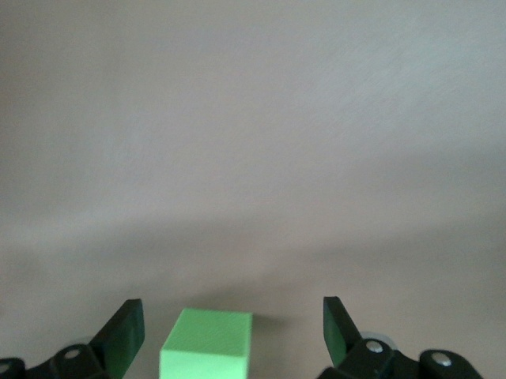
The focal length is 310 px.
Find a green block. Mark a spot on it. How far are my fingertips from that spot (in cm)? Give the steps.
Where the fingertips would meet: at (234, 302), depth ~ 16.4 cm
Green block: at (207, 343), depth ~ 21.5 cm
Ahead = object depth - fingertip depth = 21.5 - 16.4 = 5.1 cm
Right of the fingertips ~ -2.3 cm
Down from the fingertips ~ 4.8 cm
Distance = sqrt(ahead**2 + right**2 + down**2) = sqrt(5.1**2 + (-2.3)**2 + 4.8**2) = 7.4 cm
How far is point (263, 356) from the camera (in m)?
0.27
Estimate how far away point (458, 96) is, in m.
0.24
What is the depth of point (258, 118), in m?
0.25
